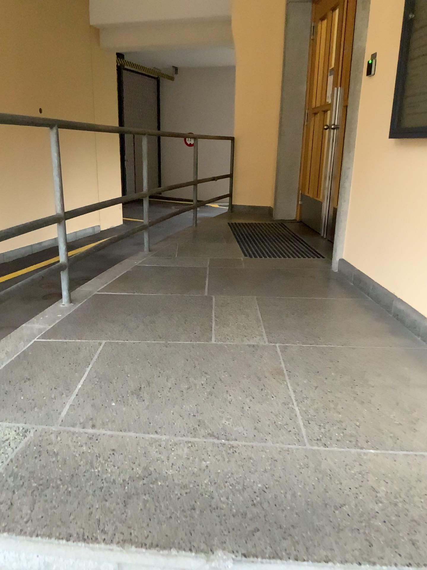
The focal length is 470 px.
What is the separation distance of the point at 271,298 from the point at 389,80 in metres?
1.35

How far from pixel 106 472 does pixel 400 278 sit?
5.93 ft

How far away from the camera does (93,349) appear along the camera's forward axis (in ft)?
6.48

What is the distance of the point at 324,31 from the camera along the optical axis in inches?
172

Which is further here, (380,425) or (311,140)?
(311,140)

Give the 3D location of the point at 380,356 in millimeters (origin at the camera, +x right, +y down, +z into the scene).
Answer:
(695, 321, 1958)

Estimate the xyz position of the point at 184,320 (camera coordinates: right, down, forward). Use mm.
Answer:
(-138, 205, 2320)

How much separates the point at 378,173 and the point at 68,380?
204 centimetres

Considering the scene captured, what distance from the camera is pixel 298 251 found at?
3.88 meters

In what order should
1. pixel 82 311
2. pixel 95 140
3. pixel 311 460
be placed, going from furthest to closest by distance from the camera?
1. pixel 95 140
2. pixel 82 311
3. pixel 311 460

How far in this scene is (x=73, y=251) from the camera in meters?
2.53

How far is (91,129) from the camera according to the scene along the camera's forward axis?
268 centimetres

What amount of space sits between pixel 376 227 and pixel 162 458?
1.98 meters

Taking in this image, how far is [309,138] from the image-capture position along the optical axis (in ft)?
15.7

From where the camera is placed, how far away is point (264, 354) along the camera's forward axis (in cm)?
197

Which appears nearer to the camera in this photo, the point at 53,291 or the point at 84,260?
the point at 53,291

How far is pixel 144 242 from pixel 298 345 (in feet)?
6.14

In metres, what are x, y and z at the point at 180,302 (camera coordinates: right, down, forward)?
(-0.18, 0.13, 2.58)

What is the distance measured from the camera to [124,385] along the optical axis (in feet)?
5.55

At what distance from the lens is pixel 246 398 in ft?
5.33

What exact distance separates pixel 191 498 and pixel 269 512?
0.19 meters

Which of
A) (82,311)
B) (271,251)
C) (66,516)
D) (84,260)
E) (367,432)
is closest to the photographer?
(66,516)

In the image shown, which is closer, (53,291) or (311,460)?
(311,460)
